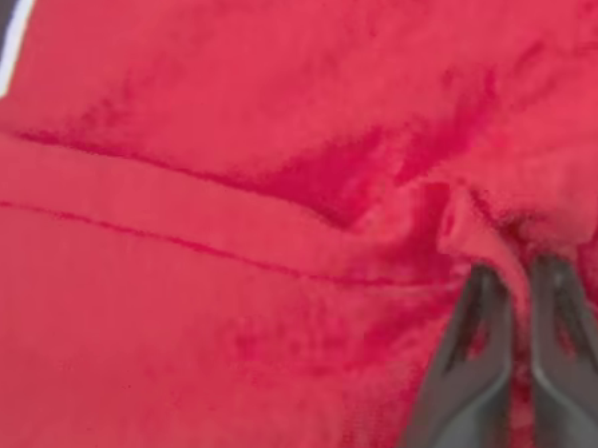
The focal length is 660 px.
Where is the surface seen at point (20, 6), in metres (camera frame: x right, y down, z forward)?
(-0.053, -0.043, 0.151)

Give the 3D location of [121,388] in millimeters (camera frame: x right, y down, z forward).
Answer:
(-30, 29, 128)

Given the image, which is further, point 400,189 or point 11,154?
point 11,154

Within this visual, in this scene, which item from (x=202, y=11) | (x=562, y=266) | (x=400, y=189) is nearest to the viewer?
(x=562, y=266)

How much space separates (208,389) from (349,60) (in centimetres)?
6.3

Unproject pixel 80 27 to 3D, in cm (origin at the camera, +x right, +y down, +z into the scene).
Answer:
(-4.1, -3.8, 14.6)

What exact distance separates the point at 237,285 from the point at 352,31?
0.05 m

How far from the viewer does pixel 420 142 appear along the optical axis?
4.51 inches

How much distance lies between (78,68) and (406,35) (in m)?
0.07

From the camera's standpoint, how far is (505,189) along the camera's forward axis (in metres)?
0.10

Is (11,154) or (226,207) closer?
(226,207)

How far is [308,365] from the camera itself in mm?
116

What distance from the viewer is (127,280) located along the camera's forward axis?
0.13 meters

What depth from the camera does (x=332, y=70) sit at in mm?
123

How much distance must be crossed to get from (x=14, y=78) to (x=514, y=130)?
0.10 metres

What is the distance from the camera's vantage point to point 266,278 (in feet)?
0.39

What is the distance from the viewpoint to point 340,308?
0.11m

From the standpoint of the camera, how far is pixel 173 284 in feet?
0.42

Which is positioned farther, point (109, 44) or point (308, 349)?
point (109, 44)

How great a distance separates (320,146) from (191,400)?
49mm

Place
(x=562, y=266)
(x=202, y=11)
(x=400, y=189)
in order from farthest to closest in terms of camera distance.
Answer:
(x=202, y=11), (x=400, y=189), (x=562, y=266)

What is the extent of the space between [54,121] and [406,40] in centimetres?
7.0

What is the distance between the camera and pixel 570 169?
3.85 inches
